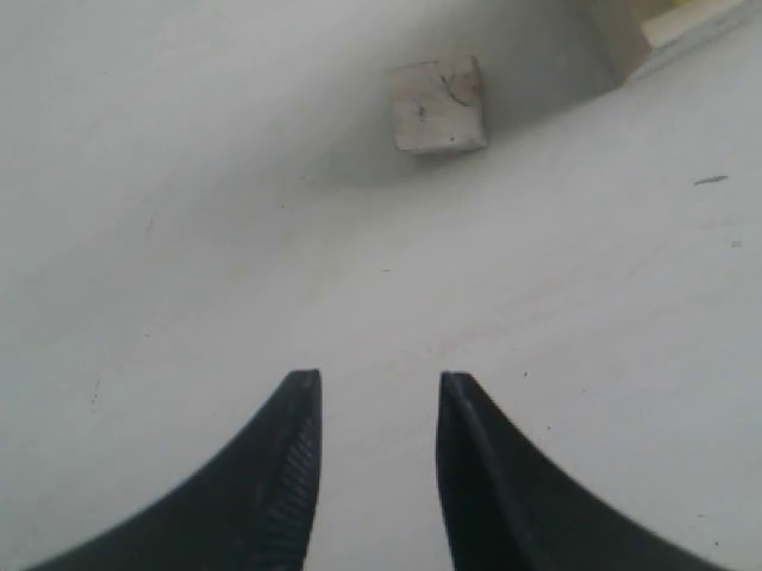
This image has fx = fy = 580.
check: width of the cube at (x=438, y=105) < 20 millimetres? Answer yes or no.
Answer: No.
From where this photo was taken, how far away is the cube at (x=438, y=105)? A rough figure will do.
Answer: 267 millimetres.
